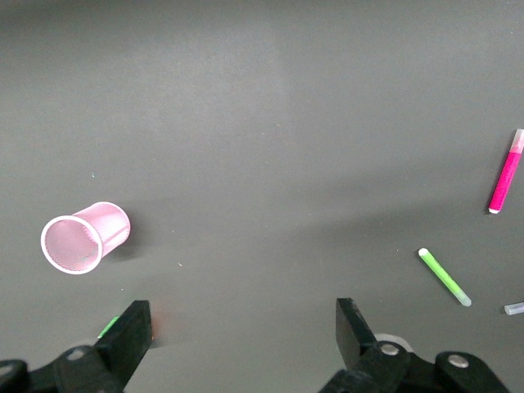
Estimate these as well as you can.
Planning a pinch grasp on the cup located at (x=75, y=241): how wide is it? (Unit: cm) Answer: I'd estimate 8.2cm.
